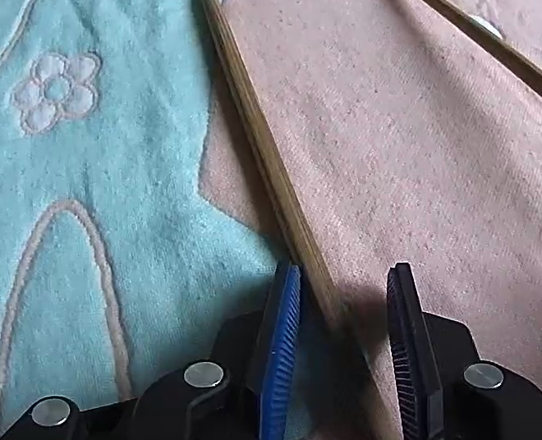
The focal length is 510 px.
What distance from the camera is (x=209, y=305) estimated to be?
13.1 cm

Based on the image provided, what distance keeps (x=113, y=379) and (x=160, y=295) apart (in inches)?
1.03

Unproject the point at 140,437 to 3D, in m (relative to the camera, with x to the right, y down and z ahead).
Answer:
(-0.021, 0.034, 0.072)

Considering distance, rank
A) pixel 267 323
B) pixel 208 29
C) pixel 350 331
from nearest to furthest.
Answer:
pixel 267 323 < pixel 350 331 < pixel 208 29

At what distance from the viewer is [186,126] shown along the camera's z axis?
0.16 m

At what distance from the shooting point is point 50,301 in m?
0.13

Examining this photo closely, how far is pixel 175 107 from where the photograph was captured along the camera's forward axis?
16.5 centimetres

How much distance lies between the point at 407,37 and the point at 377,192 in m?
0.08

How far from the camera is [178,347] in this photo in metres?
0.12

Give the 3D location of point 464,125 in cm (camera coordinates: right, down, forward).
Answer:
(6.6, -3.2, 16.2)

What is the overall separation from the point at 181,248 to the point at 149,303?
0.02 meters

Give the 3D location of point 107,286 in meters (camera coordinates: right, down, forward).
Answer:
(-0.045, 0.019, 0.134)

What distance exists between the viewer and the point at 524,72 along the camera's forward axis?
0.16 meters

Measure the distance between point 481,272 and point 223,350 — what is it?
7.8 cm

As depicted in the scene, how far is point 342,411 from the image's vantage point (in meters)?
0.12

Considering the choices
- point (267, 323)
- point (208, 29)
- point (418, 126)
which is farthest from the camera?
point (208, 29)

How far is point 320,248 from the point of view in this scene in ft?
0.46

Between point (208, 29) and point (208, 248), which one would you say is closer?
point (208, 248)

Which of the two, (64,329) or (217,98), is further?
(217,98)

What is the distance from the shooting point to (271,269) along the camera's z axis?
136 millimetres

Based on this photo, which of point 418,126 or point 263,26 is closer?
point 418,126

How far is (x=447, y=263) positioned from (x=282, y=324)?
0.06m

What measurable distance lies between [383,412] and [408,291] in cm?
3.2
